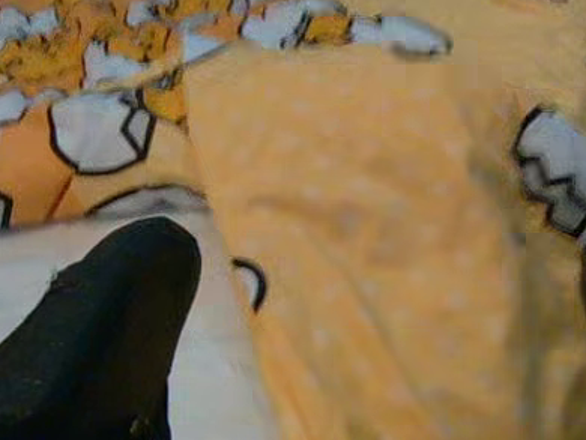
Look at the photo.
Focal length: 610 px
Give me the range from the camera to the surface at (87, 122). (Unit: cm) 49.4 cm
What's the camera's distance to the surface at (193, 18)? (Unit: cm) 75.8 cm
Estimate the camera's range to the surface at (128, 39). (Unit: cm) 73.0 cm
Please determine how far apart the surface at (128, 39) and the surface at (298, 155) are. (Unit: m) 0.430 m
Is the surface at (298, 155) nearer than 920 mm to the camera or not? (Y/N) Y
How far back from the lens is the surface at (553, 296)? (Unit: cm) 37.9 cm
